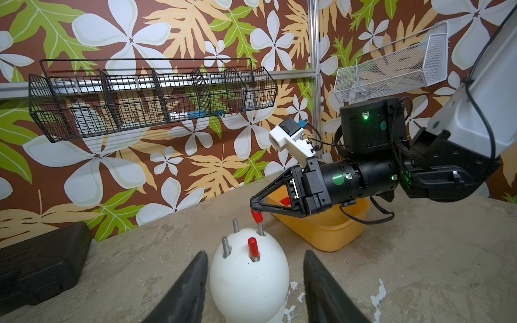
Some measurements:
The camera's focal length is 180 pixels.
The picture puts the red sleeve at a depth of 22.9 cm.
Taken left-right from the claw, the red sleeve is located 0.5 cm to the left.
